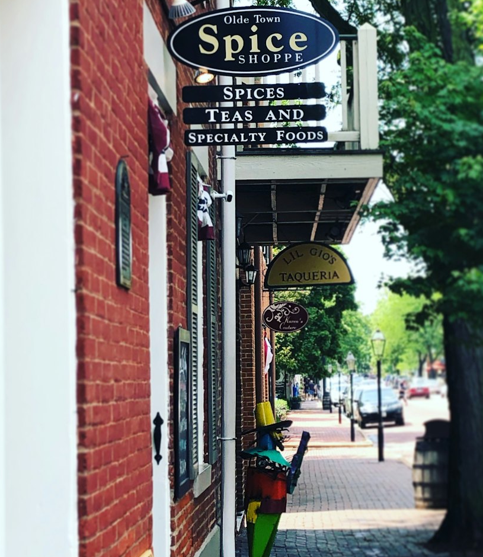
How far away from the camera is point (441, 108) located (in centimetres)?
317

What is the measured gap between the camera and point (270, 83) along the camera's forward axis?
638 centimetres

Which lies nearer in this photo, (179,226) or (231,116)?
(231,116)

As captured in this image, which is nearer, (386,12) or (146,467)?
(386,12)

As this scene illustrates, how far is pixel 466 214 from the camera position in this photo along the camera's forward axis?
2907 mm

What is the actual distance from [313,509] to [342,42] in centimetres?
199

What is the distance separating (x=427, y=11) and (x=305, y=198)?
2.34 metres

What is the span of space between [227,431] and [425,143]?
538cm

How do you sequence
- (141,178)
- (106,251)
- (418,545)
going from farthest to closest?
(141,178)
(106,251)
(418,545)

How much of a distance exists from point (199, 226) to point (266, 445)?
1.54 meters

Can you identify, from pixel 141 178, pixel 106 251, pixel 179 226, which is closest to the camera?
pixel 106 251

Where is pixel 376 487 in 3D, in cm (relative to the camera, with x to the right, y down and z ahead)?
(46, 72, 386)

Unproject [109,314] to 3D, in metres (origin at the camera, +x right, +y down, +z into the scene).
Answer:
(-0.50, 0.14, 4.26)

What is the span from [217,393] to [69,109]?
545 cm

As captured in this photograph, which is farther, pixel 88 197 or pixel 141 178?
pixel 141 178

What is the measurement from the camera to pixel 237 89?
18.4ft

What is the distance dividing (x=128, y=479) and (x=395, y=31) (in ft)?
7.18

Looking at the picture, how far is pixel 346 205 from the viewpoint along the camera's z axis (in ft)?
15.2

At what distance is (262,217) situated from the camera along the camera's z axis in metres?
8.12

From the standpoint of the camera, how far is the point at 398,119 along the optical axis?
3528 millimetres

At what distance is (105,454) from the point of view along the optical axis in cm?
417

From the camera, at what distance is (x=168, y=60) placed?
20.1 ft

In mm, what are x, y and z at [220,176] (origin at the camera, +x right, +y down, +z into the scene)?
(-158, -774, 8546)
